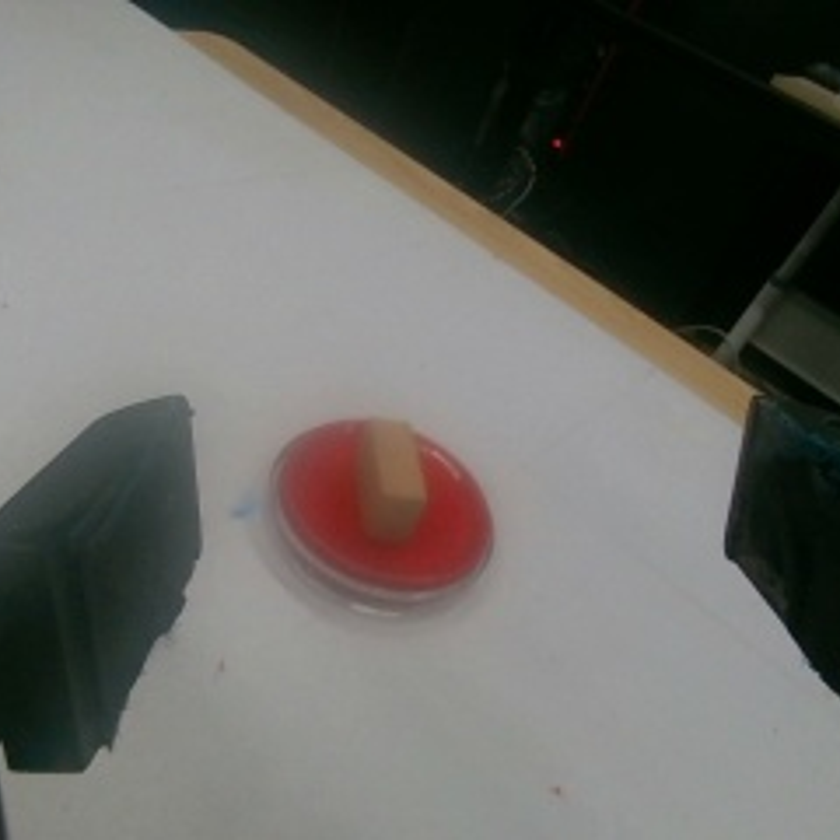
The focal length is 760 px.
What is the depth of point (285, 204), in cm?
43.5
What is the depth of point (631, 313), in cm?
52.7
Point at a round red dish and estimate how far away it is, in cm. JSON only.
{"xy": [404, 572], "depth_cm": 24.0}
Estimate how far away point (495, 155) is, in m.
1.960
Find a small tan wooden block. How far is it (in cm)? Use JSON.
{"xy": [393, 481], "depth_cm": 23.7}
